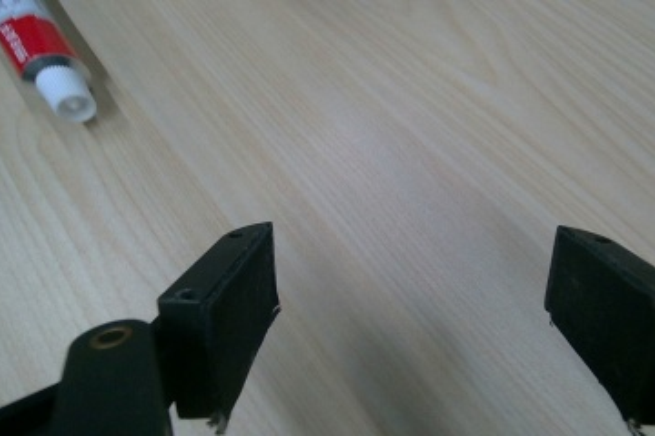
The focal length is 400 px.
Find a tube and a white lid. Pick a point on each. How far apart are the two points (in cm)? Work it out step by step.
Tube: at (44, 60), depth: about 14.4 cm
White lid: at (60, 84), depth: about 14.3 cm
Gap across the image: about 1.1 cm
Depth gap = 14.4 - 14.3 = 0.1 cm
Distance = sqrt(gap across the image^2 + depth gap^2) = sqrt(1.1^2 + 0.1^2) = 1.1 cm
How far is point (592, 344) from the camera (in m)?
0.082
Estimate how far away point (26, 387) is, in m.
0.121
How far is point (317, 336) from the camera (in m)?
0.134
